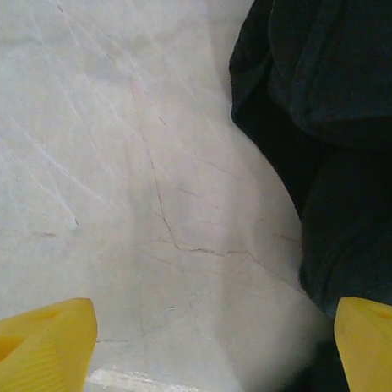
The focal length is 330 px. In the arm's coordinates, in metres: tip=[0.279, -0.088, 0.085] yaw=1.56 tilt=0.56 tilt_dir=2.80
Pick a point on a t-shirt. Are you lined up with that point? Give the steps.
T-shirt: pixel (370, 155)
Spot straight below the gripper: (186, 273)
Error right in the picture ≈ 0.067 m
Error up in the picture ≈ 0.051 m
Picture right, in the arm's axes = (cos(yaw), sin(yaw)) = (cos(1.56), sin(1.56)) = (0.011, 1.000)
Picture up, in the arm's axes = (-sin(yaw), cos(yaw)) = (-1.000, 0.011)
Move = error right × picture right + error up × picture up = 0.067 × (0.011, 1.000) + 0.051 × (-1.000, 0.011) = (-0.050, 0.068) m
Goal = tip + move = (0.279, -0.088) + (-0.050, 0.068) = (0.229, -0.020) m
Length of the move = √((-0.050)² + 0.068²) = 0.084 m
Lined up (within 0.02 m)? 0.084 ≥ 0.02, so no
